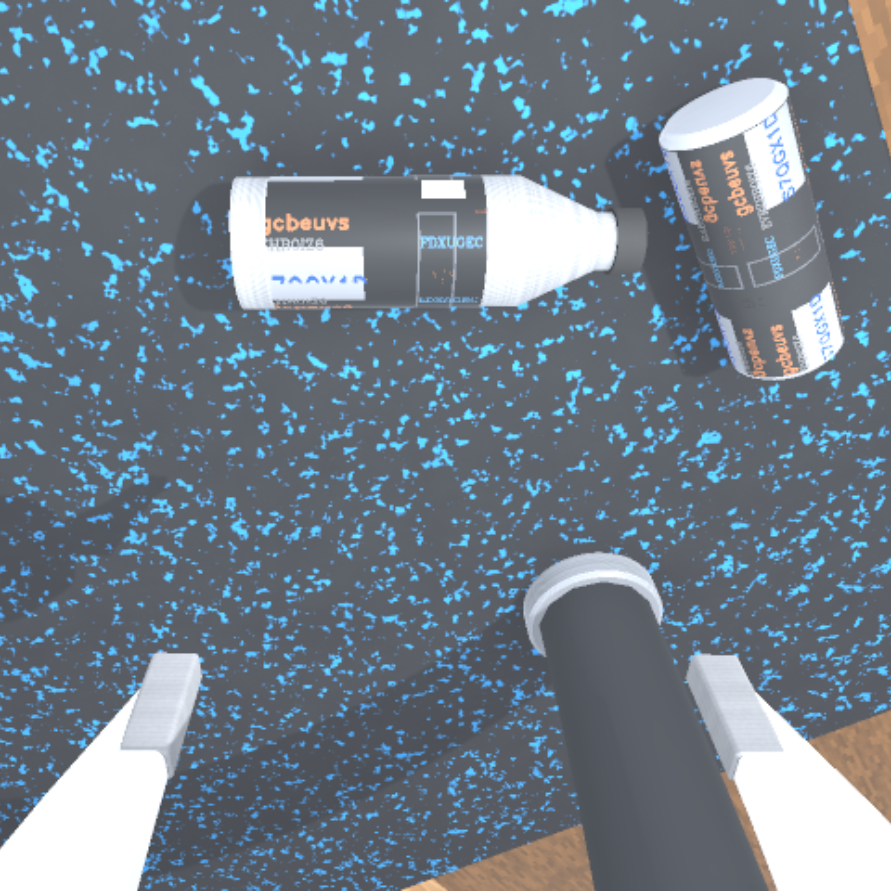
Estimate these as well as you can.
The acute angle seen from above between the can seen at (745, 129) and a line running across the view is 64°.
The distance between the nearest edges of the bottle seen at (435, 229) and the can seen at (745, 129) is 1.7 cm.
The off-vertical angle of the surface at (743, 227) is 67°.
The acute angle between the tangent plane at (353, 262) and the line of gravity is 87°.
